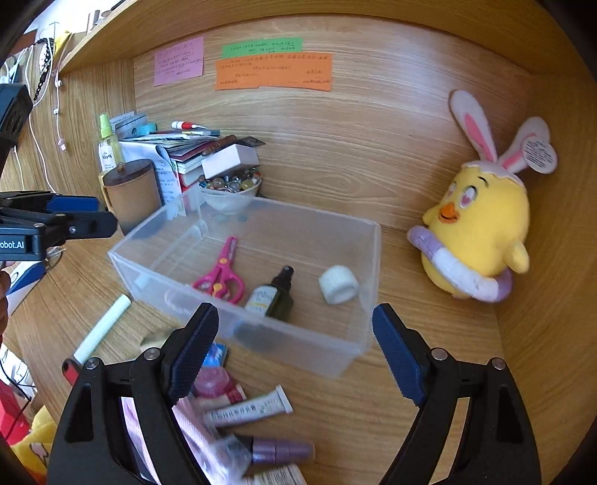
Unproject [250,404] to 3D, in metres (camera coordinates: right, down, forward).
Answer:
(-0.035, 0.126, 0.150)

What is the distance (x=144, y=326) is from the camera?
20.7cm

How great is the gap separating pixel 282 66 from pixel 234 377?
41.3cm

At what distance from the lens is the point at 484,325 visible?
21.5 cm

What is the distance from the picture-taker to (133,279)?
0.647 feet

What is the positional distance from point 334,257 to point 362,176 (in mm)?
152

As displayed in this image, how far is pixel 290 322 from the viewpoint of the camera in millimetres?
231

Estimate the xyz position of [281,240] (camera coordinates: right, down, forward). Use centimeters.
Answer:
(-1.7, -0.9, 30.5)

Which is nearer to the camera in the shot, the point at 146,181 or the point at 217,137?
the point at 146,181

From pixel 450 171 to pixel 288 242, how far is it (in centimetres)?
27.6

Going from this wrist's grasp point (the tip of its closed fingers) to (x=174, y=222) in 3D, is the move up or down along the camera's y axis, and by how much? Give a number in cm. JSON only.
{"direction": "up", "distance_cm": 6.9}

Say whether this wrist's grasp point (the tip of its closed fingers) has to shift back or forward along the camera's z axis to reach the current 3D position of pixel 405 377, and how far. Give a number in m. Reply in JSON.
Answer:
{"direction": "back", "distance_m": 0.063}

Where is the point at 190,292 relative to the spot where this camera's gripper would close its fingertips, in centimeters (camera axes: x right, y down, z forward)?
(-8.1, -0.2, 3.3)

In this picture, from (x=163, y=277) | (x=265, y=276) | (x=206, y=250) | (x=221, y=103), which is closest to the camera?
(x=163, y=277)

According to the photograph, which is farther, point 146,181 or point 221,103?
point 221,103

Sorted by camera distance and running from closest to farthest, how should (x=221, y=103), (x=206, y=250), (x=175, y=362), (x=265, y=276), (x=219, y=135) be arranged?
(x=175, y=362) < (x=265, y=276) < (x=206, y=250) < (x=221, y=103) < (x=219, y=135)

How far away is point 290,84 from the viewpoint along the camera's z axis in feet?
0.967

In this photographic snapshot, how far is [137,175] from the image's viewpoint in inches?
10.58

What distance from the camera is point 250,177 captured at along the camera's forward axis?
0.372 meters

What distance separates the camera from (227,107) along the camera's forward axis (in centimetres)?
34.9

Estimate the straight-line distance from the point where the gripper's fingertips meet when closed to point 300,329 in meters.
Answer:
0.024

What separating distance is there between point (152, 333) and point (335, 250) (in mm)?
238

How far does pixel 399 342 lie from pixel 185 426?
138mm

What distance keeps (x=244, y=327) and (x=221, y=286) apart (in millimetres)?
89

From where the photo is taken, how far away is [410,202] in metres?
0.343

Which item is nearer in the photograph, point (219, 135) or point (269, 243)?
point (269, 243)

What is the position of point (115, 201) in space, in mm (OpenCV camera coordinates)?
(-279, -71, 274)
